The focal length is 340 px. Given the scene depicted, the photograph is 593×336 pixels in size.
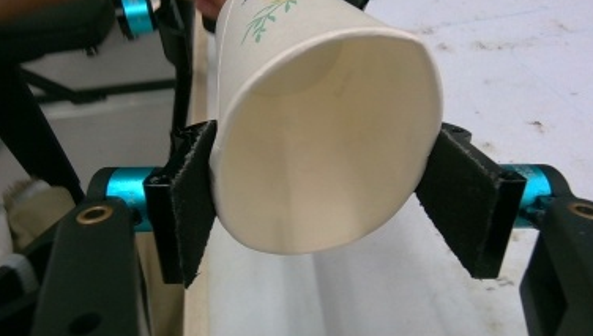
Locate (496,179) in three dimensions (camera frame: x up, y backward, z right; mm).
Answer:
(-2, -72, 42)

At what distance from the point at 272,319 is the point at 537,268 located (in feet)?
0.463

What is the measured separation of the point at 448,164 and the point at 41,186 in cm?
42.8

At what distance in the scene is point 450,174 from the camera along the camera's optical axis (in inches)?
3.47

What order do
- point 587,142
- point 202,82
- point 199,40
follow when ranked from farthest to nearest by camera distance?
point 199,40, point 202,82, point 587,142

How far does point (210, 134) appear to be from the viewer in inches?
3.45

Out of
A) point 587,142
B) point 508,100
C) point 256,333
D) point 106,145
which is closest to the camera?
point 256,333

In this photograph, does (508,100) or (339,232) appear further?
(508,100)

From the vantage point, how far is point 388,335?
175mm

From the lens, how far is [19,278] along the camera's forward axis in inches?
2.50

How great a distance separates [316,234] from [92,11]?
0.368 metres

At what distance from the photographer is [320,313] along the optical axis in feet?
0.603

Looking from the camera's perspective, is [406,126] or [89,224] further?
[406,126]

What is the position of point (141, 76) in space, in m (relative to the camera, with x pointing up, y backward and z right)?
(0.456, -1.686, -0.775)

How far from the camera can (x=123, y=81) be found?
5.449 ft

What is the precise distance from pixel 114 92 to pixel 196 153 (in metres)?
1.737

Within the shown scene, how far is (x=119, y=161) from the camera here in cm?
126.9

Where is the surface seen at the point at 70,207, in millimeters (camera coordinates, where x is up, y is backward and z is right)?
(-40, -342, -229)

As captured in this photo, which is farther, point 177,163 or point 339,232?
point 339,232

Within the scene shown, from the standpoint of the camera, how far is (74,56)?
188.7cm

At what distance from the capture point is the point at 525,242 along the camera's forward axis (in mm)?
203

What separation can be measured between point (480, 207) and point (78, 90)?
1.819m
